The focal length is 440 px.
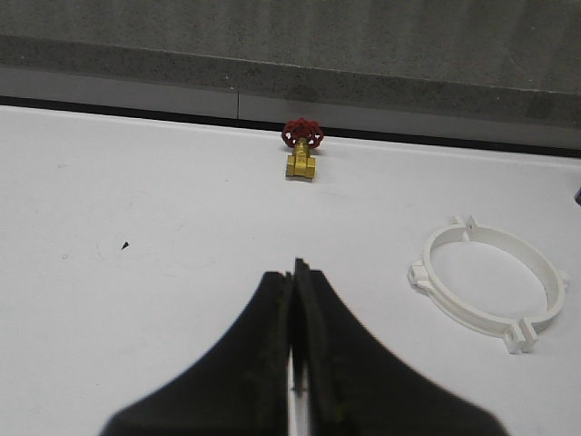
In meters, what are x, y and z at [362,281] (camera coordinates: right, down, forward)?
(0.067, 0.078, 0.420)

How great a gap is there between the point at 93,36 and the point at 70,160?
0.154 metres

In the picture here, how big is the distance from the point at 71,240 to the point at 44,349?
11.5 cm

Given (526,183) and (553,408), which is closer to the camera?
(553,408)

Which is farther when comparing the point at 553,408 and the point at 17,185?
the point at 17,185

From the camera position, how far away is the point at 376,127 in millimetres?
603

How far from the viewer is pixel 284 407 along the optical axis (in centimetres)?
6.6

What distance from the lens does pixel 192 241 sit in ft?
1.433

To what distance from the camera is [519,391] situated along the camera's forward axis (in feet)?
1.146

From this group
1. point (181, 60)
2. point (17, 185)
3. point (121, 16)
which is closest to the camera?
point (17, 185)

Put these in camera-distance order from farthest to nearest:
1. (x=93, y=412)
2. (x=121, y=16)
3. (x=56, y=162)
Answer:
(x=121, y=16) → (x=56, y=162) → (x=93, y=412)

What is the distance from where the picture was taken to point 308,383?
86mm

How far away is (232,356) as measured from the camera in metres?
0.078

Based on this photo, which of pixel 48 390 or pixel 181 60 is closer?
pixel 48 390

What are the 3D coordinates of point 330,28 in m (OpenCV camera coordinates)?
(0.058, -0.247, 0.652)

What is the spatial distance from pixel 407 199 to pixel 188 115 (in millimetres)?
306

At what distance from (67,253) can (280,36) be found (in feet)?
1.262

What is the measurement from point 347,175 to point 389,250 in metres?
0.125

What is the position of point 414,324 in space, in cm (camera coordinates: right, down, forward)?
(10.7, 11.0, 38.8)

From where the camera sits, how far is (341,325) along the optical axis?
0.300ft

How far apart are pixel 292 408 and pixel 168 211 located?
12.55 inches

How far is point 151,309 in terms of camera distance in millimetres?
373

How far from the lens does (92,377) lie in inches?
12.81
